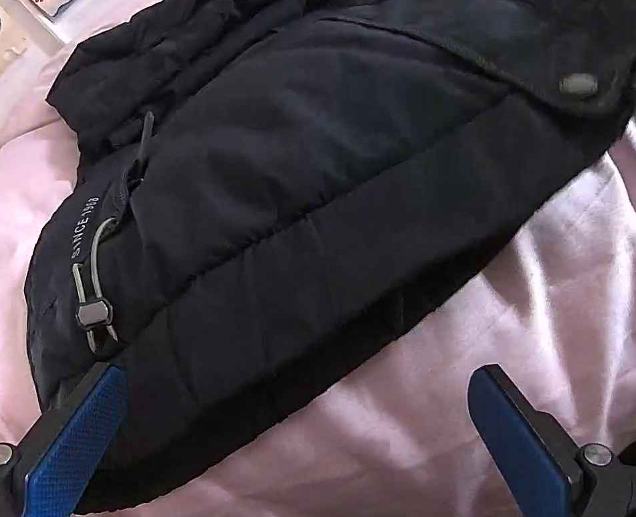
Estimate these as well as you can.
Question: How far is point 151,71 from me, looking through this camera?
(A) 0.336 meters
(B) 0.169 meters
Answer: (A)

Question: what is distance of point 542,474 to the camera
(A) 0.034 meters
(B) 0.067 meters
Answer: (B)

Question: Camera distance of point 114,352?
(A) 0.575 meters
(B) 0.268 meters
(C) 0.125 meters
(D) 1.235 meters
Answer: (C)

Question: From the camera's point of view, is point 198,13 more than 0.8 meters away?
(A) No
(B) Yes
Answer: (A)

